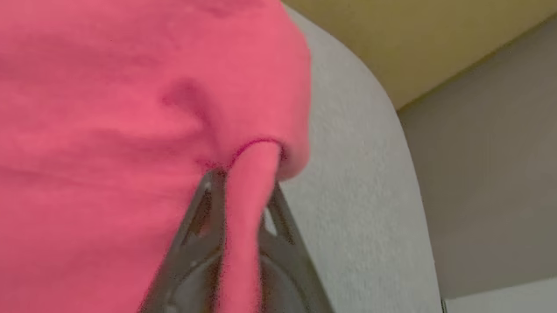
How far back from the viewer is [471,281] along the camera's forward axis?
0.663 meters

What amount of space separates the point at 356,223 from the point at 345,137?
0.071 meters

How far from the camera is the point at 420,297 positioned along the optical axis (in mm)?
290

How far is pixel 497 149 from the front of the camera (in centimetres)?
51.6

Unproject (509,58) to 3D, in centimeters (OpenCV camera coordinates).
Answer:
(26.6, -11.5, 52.5)

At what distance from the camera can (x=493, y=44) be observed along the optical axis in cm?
49.9

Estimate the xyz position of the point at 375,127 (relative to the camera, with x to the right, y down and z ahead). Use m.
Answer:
(0.078, -0.024, 0.362)

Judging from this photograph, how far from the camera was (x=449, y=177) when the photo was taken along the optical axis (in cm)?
55.2

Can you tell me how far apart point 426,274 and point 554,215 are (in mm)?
245

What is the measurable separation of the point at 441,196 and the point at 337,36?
0.779 ft

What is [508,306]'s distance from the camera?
0.721 m

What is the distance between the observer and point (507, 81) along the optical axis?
52.3 cm

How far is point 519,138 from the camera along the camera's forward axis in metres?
0.498

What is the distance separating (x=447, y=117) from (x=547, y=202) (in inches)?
6.17

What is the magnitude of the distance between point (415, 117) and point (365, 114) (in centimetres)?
26.9

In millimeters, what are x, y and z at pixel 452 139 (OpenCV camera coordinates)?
(214, -21, 561)

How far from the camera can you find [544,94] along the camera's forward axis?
0.488m
